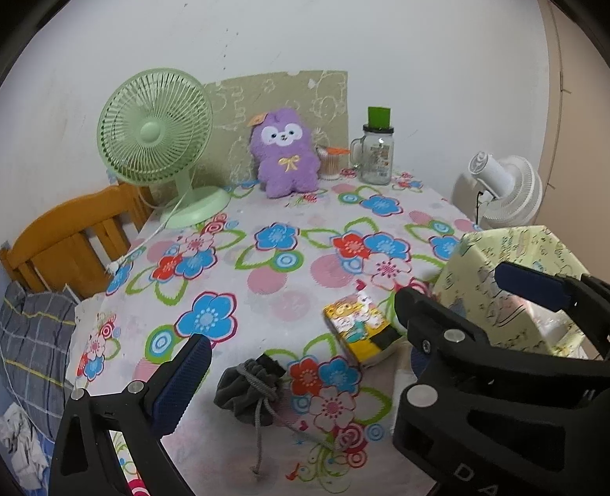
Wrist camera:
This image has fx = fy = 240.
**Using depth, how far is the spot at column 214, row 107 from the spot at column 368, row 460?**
The actual distance between the spot at column 214, row 107 and the spot at column 368, row 460 is close to 70 cm.

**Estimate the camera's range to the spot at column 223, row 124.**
The distance between the lens and the spot at column 223, row 124 is 53 cm.

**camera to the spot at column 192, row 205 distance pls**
The distance between the lens and the spot at column 192, row 205 is 49 cm.

